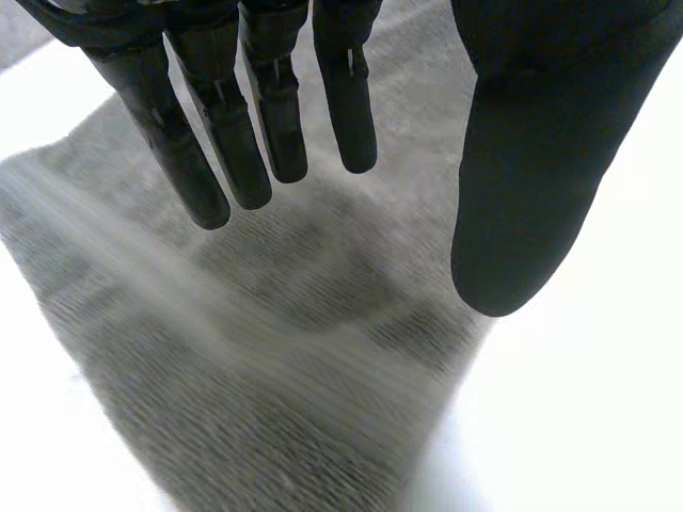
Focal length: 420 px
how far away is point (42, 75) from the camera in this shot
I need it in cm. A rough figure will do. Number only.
52

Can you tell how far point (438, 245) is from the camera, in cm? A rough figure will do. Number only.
19

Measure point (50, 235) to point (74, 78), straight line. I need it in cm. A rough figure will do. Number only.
31

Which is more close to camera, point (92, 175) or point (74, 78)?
point (92, 175)

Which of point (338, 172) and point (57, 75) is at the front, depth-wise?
point (338, 172)

